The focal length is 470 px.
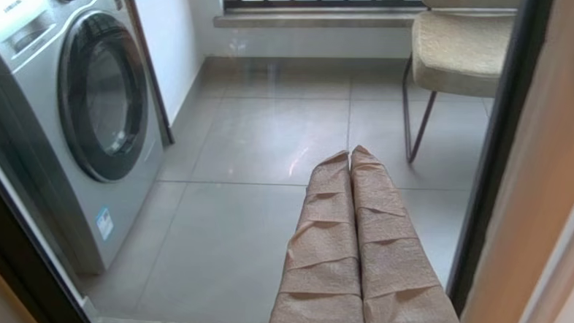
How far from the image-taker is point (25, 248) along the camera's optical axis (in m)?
0.841

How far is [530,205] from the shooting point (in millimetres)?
427

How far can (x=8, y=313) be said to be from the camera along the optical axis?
3.024 feet

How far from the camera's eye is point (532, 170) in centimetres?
41.7

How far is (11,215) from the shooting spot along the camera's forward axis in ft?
2.591

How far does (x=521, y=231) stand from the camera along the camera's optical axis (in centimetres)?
44.5

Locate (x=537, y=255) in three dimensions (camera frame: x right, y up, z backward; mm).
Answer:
(244, -91, -441)

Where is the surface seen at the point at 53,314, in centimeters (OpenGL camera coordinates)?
(-48.2, -31.7, -97.6)

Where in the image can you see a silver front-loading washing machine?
(60, 84)

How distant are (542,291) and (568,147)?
0.174 meters

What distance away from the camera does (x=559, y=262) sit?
441 mm

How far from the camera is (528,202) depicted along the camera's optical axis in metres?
0.429
